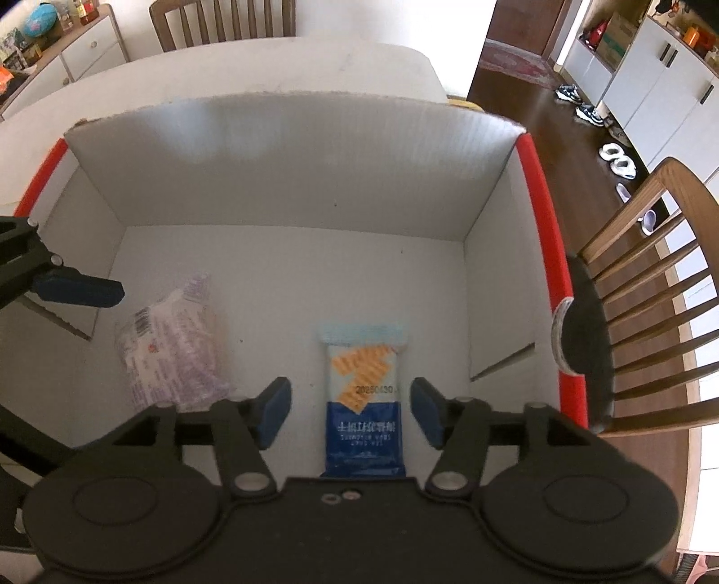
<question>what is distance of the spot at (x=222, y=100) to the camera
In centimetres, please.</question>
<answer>approximately 13.4 cm</answer>
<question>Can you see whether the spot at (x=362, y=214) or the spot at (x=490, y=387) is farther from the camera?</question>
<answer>the spot at (x=362, y=214)</answer>
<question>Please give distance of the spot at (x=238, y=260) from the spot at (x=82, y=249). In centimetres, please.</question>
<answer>approximately 11.8 cm</answer>
